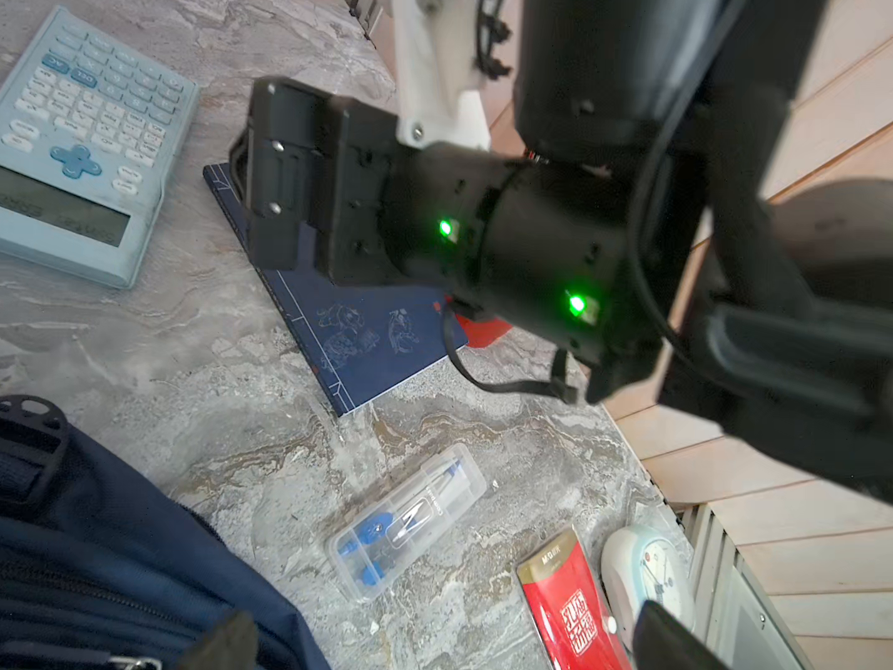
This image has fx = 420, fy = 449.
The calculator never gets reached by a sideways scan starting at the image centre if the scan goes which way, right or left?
right
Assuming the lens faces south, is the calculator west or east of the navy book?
east
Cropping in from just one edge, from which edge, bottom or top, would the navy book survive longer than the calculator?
top
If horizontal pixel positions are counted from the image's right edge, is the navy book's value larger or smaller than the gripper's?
larger
